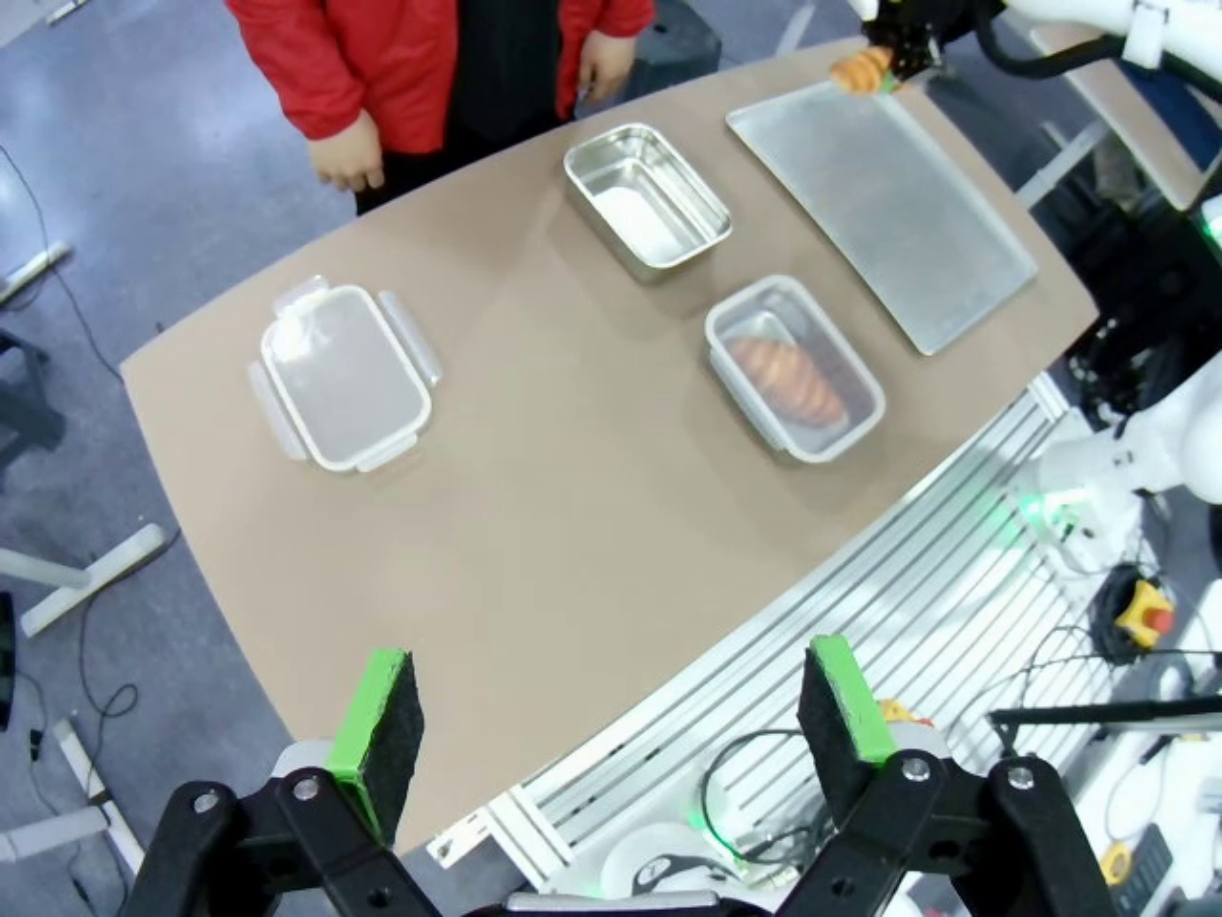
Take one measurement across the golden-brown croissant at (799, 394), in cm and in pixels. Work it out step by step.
Physical size ≈ 12.0 cm
Endpoints: (755, 339), (824, 425)
Size in pixels = √((824 − 755)² + (425 − 339)²) = 110 px
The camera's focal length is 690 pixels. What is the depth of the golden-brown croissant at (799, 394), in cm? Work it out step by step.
Distance = focal length × physical size / size in pixels = 690 × 12.0 / 110 = 75.3 cm
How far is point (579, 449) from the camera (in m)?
0.683
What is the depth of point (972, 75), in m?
2.350
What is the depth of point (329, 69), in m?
0.606
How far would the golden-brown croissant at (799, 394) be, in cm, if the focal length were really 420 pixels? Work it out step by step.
Distance = focal length × physical size / size in pixels = 420 × 12.0 / 110 = 45.8 cm
